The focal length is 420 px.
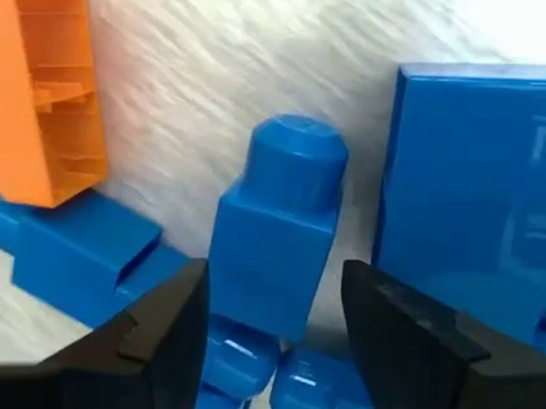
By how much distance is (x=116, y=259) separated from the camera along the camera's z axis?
0.429 feet

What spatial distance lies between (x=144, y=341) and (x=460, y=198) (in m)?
0.074

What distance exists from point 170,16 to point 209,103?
0.094 feet

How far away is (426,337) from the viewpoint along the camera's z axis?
0.070m

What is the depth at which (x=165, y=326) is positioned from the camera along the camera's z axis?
0.066 m

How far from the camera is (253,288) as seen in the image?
11.6cm

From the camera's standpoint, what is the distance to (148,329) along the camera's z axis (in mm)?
64

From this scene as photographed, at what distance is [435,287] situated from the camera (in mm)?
105

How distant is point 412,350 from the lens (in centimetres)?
7.5

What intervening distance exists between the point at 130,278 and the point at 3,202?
0.051 metres

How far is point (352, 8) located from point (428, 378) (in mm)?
93

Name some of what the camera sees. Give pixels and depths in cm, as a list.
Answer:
- blue brick [70, 252]: 12.9 cm
- blue block [274, 257]: 11.1 cm
- orange wedge [25, 90]: 11.1 cm

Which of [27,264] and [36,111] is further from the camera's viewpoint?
[27,264]

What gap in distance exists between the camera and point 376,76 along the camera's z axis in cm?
11.9

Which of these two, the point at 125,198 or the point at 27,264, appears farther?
the point at 125,198

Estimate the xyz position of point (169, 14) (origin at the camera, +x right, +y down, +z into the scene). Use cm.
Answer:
(-3.2, -5.8, 12.5)

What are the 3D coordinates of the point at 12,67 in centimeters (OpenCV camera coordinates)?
(-7.2, -3.8, 10.9)
